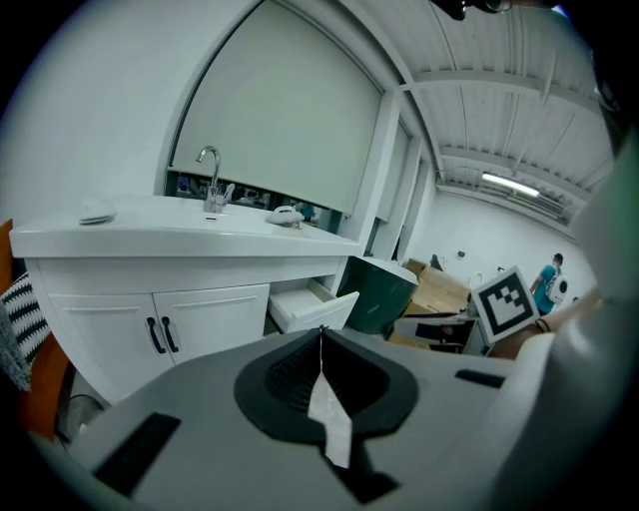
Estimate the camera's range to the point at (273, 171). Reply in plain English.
Approximately 0.93m.
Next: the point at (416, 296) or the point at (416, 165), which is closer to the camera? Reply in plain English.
Should be the point at (416, 296).
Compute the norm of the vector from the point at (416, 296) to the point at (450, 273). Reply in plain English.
They're about 3.52m apart.
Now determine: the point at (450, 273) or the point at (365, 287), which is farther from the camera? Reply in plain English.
It would be the point at (450, 273).
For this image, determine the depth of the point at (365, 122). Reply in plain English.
It's roughly 1.28m from the lens.
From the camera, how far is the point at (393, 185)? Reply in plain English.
It's roughly 2.09m from the lens.
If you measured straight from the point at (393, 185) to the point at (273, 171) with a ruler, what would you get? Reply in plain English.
Close to 1.95m.
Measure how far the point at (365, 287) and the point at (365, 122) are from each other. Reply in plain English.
1.71m or so.
